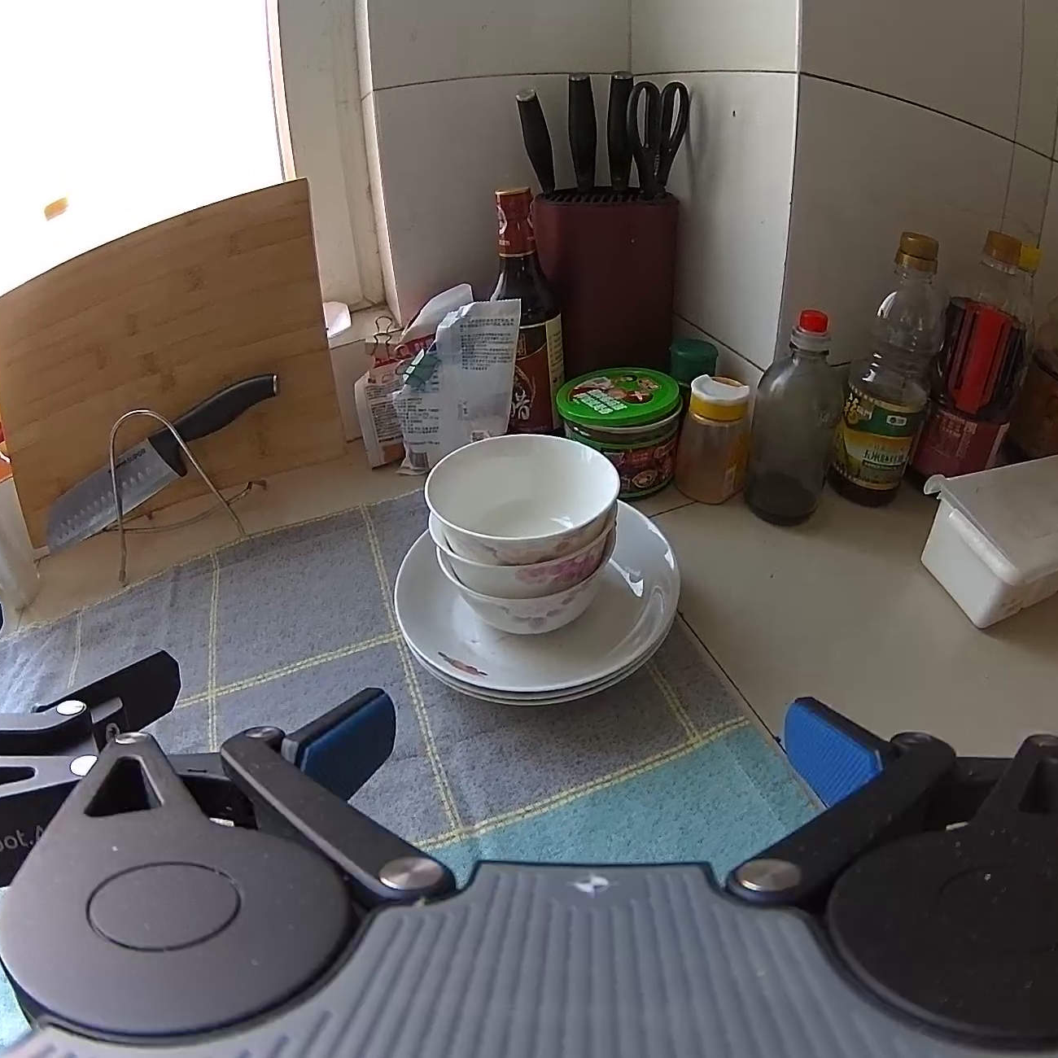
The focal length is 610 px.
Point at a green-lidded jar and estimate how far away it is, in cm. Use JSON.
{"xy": [623, 413], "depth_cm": 45.6}
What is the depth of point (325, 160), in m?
0.489
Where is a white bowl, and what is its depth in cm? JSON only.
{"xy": [520, 497], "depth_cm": 37.1}
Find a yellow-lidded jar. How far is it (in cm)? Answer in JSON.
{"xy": [710, 456], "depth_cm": 47.0}
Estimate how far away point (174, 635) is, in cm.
38.8
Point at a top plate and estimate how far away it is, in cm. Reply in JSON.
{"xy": [633, 608], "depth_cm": 36.9}
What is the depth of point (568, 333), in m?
0.516
